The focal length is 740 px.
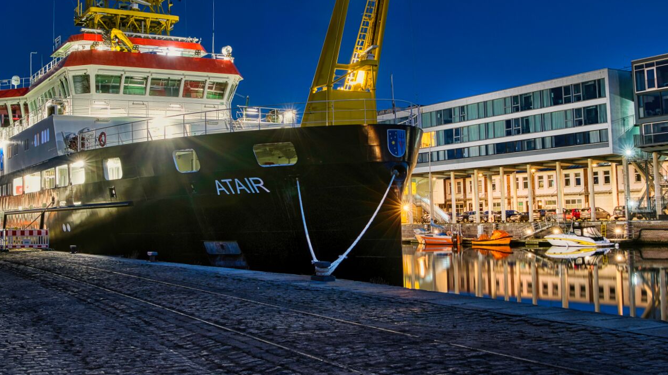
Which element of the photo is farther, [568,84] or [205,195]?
[568,84]

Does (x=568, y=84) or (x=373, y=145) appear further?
(x=568, y=84)

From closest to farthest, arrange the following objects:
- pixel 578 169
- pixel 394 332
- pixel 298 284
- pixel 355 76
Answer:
pixel 394 332, pixel 298 284, pixel 355 76, pixel 578 169

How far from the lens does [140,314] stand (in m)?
10.4

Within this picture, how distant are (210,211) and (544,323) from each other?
11.3 m

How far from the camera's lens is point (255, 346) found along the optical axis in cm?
805

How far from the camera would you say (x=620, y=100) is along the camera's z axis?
59.5 m

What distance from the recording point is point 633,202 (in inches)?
2466

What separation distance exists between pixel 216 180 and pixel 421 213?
186 ft

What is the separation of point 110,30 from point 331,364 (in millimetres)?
26847

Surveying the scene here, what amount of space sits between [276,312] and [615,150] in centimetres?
5305

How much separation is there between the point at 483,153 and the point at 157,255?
52.1 m

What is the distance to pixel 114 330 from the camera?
357 inches

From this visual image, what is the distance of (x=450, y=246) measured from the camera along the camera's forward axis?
53031 millimetres

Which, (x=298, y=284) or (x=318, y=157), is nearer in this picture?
(x=298, y=284)

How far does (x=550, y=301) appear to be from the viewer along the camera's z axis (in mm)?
23177

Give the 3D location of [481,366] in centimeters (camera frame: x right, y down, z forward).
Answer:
(136, 165, 703)

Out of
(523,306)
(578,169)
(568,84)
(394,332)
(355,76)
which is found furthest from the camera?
(578,169)

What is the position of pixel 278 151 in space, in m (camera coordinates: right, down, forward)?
(-1.47, -0.96, 19.36)

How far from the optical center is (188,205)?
1974 cm

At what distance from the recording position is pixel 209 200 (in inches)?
752

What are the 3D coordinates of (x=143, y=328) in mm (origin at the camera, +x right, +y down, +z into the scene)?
(-2398, 1772, 9257)

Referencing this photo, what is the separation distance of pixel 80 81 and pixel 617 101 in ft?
151
